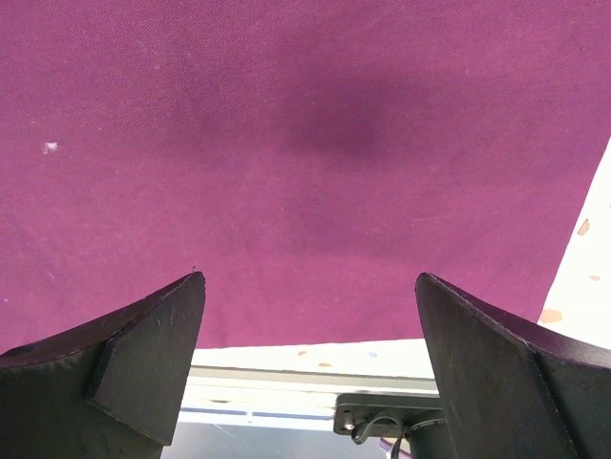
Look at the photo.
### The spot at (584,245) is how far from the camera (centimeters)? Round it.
Maybe 21 cm.

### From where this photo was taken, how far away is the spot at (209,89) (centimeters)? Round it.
16 cm, roughly.

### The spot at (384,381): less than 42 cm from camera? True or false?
True

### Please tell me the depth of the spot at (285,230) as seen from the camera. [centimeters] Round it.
21 cm from the camera.

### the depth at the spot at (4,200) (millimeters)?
Looks like 204 mm.

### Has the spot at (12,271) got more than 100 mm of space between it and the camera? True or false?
True

